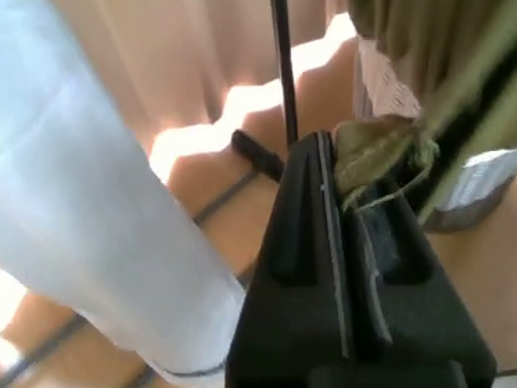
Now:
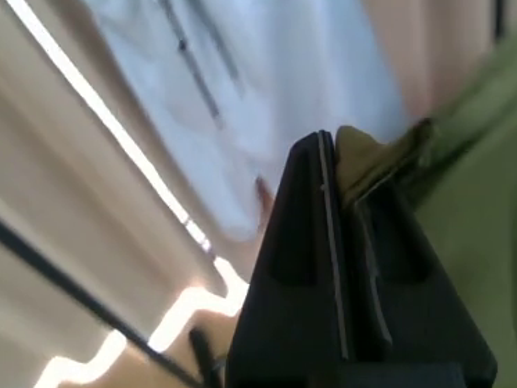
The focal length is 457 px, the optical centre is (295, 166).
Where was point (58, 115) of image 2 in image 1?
out of view
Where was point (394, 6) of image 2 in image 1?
out of view
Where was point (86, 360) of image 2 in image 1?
out of view
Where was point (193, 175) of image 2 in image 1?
out of view
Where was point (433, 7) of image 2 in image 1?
out of view
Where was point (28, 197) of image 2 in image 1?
out of view
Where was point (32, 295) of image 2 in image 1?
out of view
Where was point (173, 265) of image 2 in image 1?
out of view
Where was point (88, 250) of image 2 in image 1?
out of view
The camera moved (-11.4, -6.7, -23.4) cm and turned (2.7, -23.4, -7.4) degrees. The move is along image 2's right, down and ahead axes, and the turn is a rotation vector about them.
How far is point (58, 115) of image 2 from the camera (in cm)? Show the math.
Same point in image 1: out of view, so can't triangulate
Estimated depth ≈ 75.2 cm
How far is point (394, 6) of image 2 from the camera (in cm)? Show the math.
Same point in image 1: out of view, so can't triangulate
Estimated depth ≈ 87.4 cm
